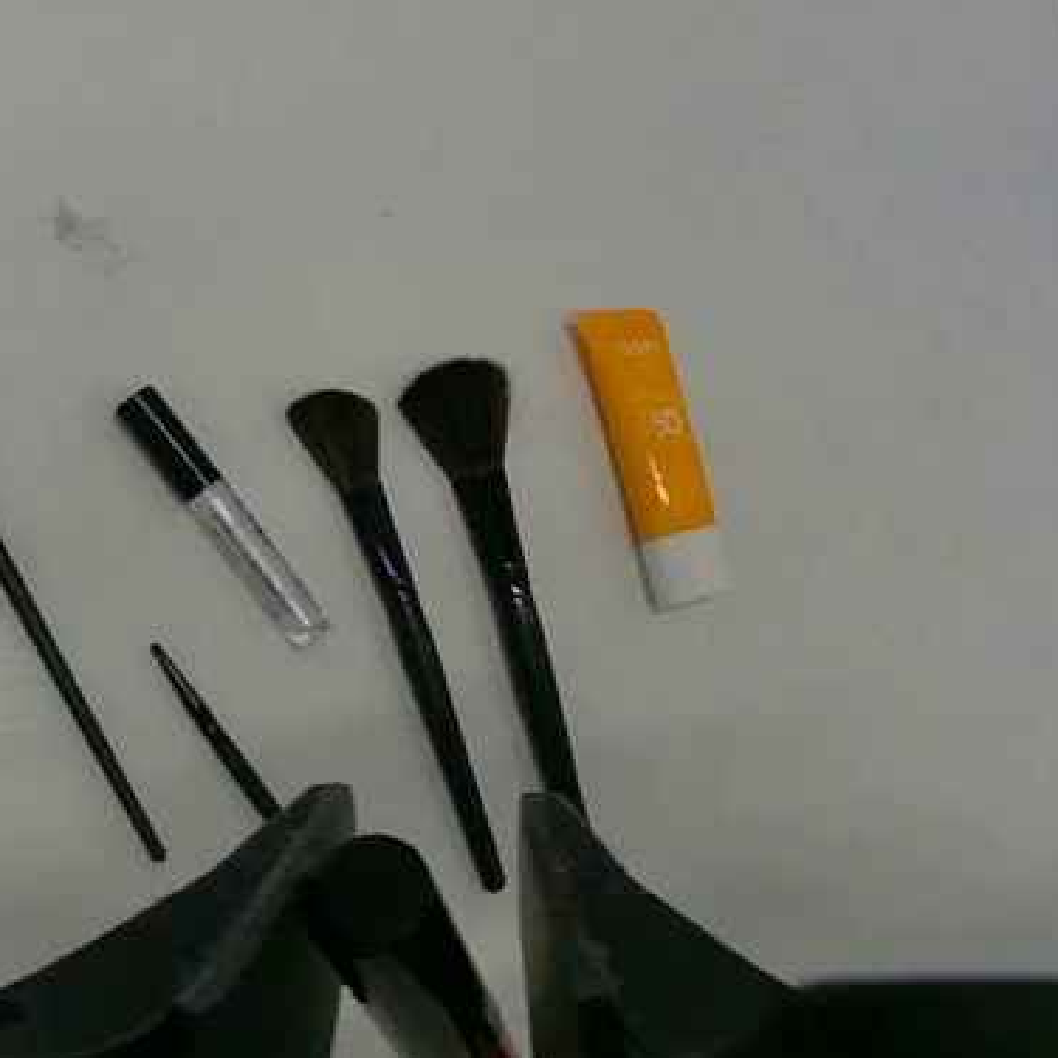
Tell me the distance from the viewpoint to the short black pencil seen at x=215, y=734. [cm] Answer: Its depth is about 32.8 centimeters.
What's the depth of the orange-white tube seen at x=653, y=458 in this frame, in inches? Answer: Maybe 16.3 inches.
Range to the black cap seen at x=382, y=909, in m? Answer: It's roughly 0.110 meters from the lens.
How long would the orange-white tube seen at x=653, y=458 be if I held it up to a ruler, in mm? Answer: I make the orange-white tube seen at x=653, y=458 about 114 millimeters.
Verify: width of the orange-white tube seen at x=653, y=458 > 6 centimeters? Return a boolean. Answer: false
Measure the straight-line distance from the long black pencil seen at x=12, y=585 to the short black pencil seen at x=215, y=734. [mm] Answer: My estimate is 71 millimeters.
